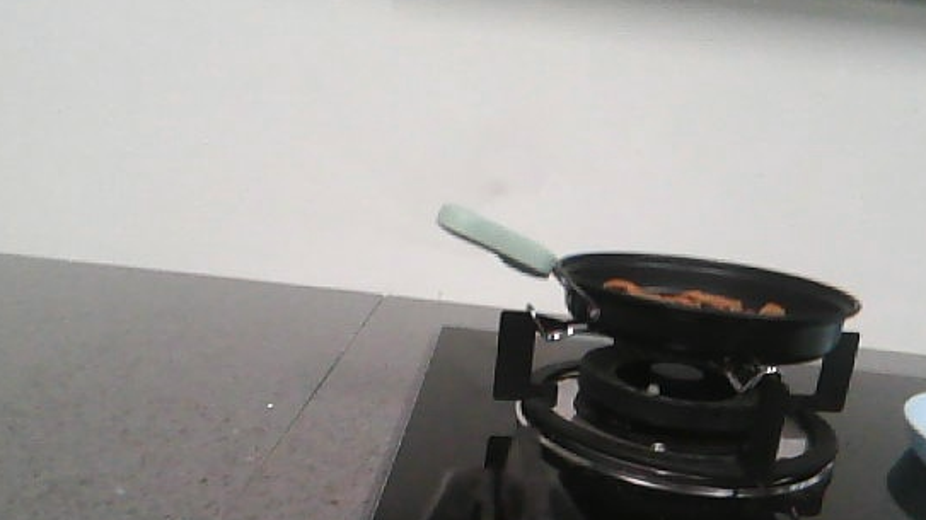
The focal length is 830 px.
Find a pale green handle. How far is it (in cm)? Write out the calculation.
Location: (493, 241)
Edges: (438, 212), (551, 269)
Span in pixels = √((551 − 438)² + (269 − 212)²) = 127 px
Actual span ≈ 6.1 cm
Depth = focal length × actual span / span in pixels = 830 × 6.1 / 127 = 39.9 cm
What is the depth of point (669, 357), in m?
0.41
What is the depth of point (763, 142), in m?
0.70
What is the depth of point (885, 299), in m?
0.74
